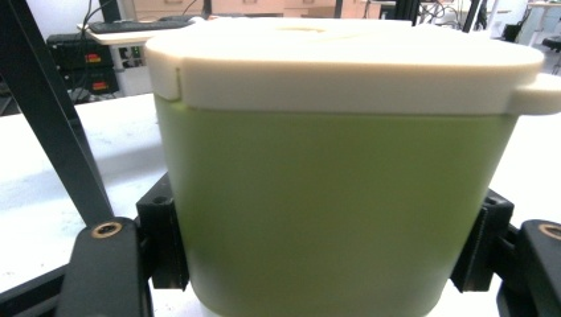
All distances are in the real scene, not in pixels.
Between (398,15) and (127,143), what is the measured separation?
1.426 metres

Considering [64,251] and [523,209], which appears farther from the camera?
[523,209]

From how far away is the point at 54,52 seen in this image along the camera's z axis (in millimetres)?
2147

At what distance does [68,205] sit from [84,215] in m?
0.048

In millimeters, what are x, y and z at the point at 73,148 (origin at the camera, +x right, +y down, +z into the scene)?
(-108, -6, 149)

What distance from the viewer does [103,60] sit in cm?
228.0

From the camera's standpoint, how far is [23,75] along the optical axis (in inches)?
4.94

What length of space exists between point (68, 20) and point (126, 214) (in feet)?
9.745

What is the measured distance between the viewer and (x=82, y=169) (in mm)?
156

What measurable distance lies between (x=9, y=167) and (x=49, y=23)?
9.395ft

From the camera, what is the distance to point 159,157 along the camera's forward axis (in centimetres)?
25.9

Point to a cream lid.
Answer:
[344,62]

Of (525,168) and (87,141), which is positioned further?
(87,141)

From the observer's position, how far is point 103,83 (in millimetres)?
2376

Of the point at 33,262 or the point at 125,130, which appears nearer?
the point at 33,262

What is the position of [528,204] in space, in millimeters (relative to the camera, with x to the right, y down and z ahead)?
(183, 33, 210)

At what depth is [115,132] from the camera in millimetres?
301

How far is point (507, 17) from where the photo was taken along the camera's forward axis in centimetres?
417.5
